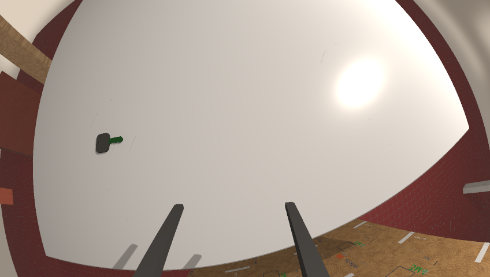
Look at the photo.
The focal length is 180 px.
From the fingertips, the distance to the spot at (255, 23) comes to 24.7 cm.
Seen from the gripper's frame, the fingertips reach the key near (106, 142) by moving 17.2 cm to the left, 1.0 cm up and 8.6 cm forward.
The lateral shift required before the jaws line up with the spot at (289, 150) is 5.5 cm to the right.
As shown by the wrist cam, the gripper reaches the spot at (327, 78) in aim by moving up.
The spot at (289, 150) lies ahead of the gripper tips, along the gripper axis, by 8.1 cm.
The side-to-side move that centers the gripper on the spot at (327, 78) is 11.4 cm to the right.
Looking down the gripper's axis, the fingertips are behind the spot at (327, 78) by 13.2 cm.
